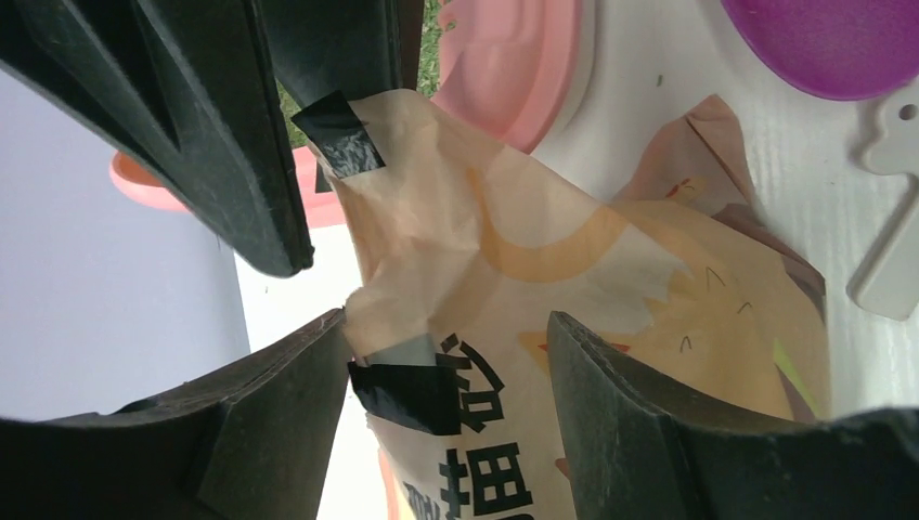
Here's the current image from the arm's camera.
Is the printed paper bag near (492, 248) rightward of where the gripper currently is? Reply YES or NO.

YES

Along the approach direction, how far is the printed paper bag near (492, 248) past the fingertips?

0.7 inches

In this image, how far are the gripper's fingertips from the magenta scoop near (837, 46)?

6.4 inches

